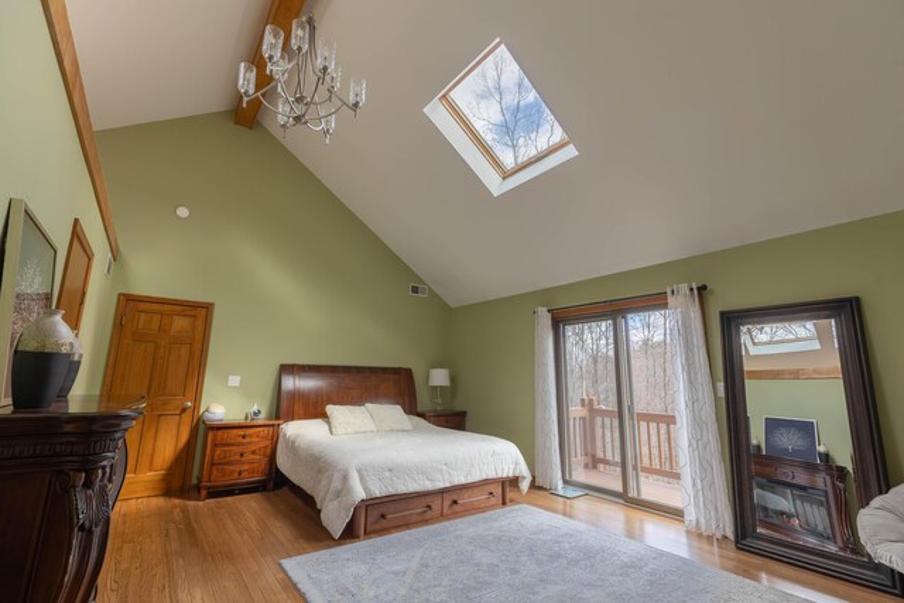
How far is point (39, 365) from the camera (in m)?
1.226
